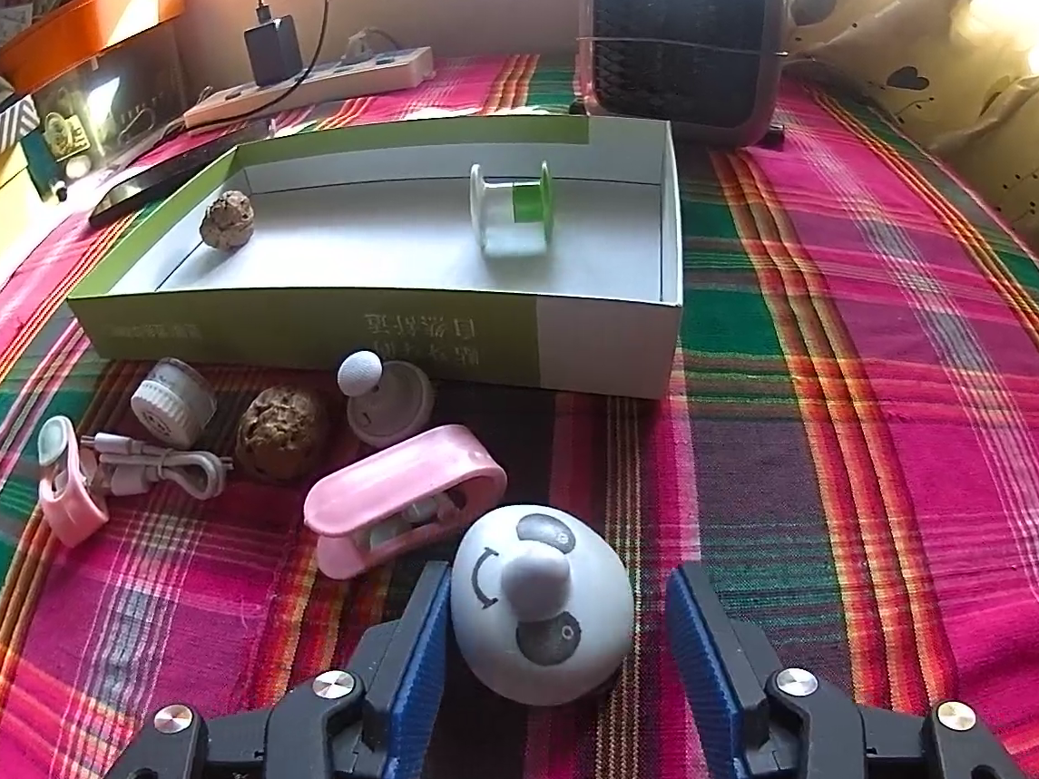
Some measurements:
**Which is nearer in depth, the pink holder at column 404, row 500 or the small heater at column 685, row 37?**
Going with the pink holder.

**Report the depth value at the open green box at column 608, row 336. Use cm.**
The camera is 14.4 cm from the open green box at column 608, row 336.

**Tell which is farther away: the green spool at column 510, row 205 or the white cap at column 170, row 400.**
the green spool

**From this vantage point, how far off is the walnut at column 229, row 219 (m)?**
The camera is 0.213 m from the walnut at column 229, row 219.

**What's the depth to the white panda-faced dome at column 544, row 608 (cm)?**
9.9 cm from the camera.

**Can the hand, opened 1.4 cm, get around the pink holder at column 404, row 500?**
Nope

